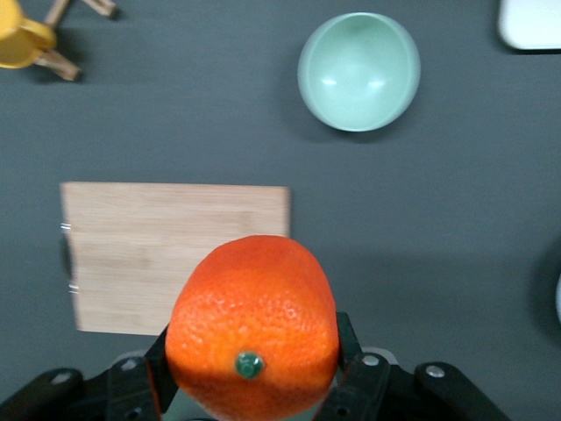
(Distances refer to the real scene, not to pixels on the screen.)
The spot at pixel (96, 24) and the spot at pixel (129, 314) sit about 425 mm from each other.
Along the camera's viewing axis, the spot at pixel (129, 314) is 533 mm out.
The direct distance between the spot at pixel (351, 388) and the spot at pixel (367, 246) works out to 417 mm.
